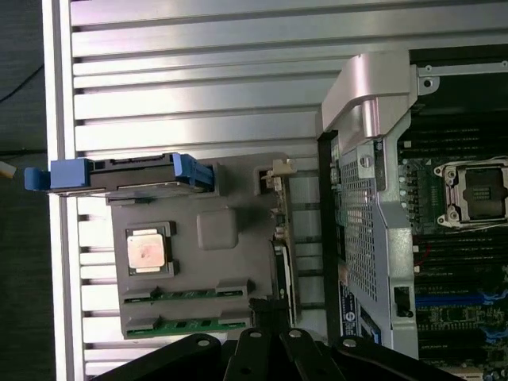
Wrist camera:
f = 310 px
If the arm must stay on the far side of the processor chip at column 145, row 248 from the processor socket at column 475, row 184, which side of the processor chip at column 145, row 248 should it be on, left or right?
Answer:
left
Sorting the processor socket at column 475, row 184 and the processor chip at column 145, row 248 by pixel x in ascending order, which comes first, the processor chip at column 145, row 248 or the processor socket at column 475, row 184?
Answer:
the processor chip
